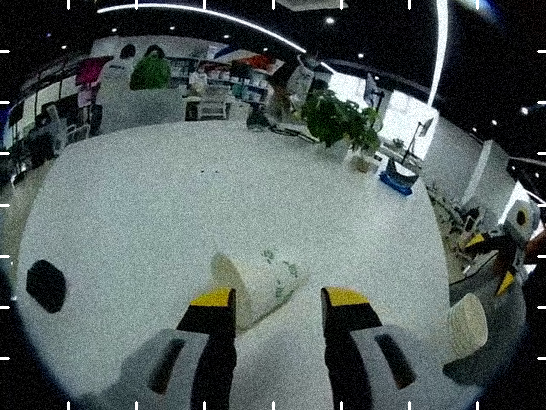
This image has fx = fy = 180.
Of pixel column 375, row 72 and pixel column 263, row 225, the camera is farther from pixel column 375, row 72.
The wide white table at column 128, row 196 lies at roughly 24 centimeters from the camera.
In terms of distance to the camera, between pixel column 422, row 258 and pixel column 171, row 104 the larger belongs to pixel column 171, row 104.
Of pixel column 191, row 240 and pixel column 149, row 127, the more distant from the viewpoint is pixel column 149, row 127.
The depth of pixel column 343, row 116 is 59 centimeters.
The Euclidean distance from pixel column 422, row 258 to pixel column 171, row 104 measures 112 centimeters.
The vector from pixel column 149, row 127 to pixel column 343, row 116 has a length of 82 centimeters.
